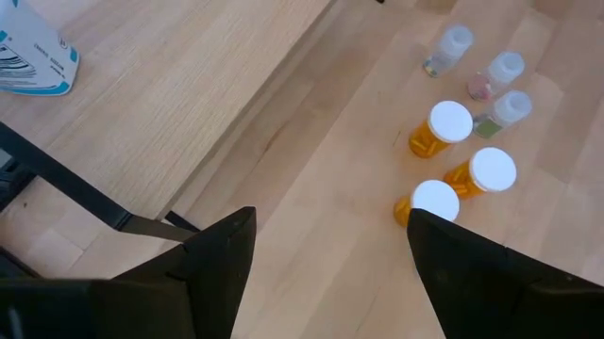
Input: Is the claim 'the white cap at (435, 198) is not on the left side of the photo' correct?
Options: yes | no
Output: yes
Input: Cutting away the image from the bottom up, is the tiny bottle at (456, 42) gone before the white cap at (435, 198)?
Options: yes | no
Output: no
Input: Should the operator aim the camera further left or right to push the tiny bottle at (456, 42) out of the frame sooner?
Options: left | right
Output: left
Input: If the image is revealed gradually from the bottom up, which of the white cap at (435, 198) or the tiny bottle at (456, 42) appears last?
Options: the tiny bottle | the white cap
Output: the tiny bottle
